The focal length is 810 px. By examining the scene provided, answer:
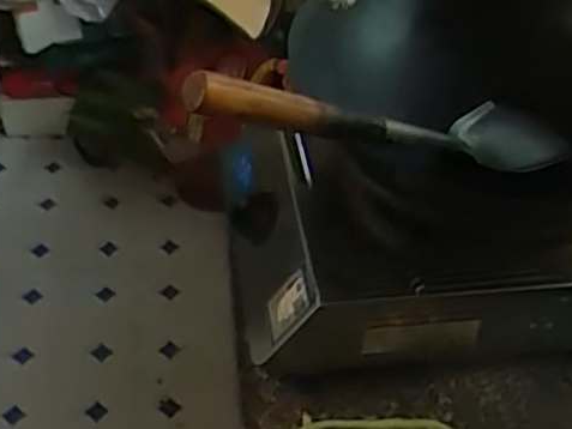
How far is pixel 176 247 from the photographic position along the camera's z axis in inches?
71.67

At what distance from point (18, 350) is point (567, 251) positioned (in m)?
1.24

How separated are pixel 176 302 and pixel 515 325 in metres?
1.11

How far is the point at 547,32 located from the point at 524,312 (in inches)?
10.04

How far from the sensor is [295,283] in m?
0.67

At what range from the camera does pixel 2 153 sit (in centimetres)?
199.8

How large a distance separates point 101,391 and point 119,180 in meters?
0.60

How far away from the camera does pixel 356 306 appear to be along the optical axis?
25.13 inches

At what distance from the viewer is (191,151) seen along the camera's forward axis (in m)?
1.81

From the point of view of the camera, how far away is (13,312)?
1697 millimetres

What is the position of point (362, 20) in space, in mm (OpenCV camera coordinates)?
(73, -185, 772)

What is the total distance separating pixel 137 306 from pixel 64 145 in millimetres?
518

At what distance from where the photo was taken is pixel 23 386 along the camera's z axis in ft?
5.11

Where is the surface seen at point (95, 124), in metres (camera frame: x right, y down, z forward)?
(-0.453, -0.215, 1.899)

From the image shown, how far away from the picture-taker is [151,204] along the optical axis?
6.279ft

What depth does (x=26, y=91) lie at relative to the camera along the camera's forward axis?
2017 mm

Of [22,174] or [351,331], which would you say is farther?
[22,174]

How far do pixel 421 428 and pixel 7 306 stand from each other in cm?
126.6

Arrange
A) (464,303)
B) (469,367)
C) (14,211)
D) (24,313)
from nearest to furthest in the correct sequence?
1. (464,303)
2. (469,367)
3. (24,313)
4. (14,211)

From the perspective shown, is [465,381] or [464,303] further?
[465,381]

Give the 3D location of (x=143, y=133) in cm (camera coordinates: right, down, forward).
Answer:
(-32.8, -18.6, 184.2)

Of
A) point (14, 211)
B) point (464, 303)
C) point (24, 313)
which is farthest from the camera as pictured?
point (14, 211)

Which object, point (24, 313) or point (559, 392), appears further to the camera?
point (24, 313)
